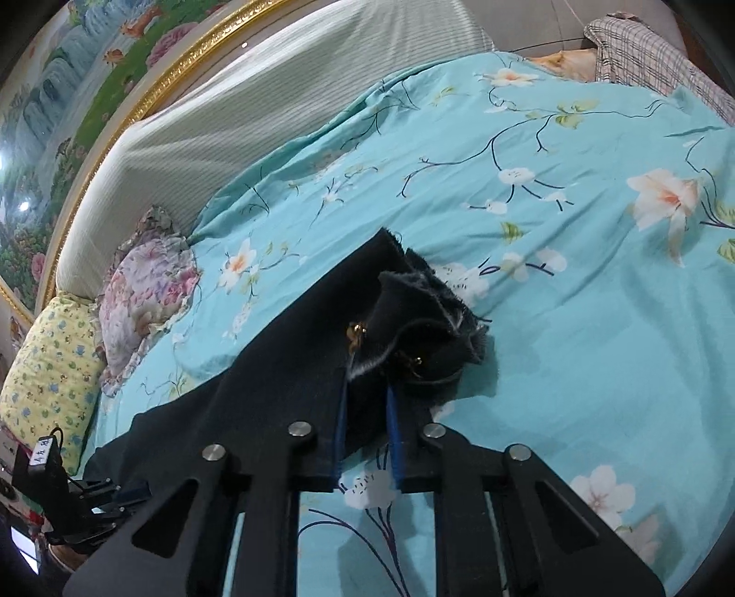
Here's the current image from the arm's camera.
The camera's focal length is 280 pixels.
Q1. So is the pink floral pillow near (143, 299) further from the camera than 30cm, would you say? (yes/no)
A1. yes

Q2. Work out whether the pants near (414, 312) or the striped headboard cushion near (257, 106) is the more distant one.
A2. My answer is the striped headboard cushion.

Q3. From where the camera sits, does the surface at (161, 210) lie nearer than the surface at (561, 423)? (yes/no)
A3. no

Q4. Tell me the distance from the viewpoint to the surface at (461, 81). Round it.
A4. 37cm, roughly.

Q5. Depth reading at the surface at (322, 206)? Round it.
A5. Roughly 34cm from the viewpoint.

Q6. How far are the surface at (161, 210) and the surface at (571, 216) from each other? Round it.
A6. Just about 71cm.

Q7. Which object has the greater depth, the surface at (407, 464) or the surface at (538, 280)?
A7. The surface at (538, 280) is the more distant one.

